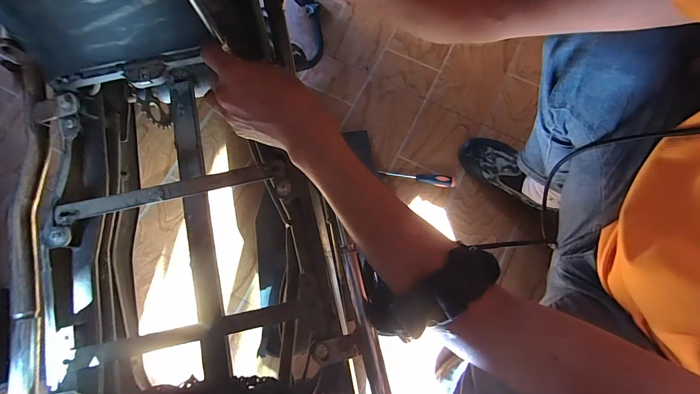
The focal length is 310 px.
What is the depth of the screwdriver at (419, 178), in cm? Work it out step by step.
Opposite edges: (378, 171), (455, 183)
True span across the line of sight ≈ 17.7 cm
Span in the image = √((455 − 378)² + (183 − 171)²) = 78 px
Distance = focal length × true span ÷ span in the image = 310 × 17.7 ÷ 78 = 70.3 cm
